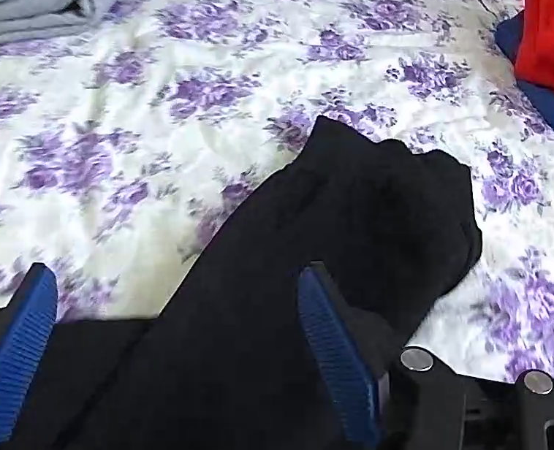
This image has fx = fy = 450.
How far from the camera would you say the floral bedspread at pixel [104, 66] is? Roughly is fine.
29 cm

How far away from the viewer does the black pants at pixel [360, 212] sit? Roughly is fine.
20 cm

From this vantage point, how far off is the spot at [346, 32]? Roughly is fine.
33 cm

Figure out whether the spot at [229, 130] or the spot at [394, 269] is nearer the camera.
the spot at [394, 269]

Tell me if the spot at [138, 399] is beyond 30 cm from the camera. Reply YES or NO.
NO

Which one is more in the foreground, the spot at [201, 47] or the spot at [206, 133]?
the spot at [206, 133]

